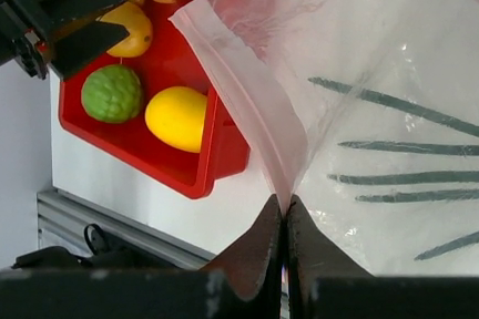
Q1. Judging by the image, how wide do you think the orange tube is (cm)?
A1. Not in the image.

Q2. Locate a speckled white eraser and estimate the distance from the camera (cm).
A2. No speckled white eraser visible.

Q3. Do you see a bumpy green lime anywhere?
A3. Yes.

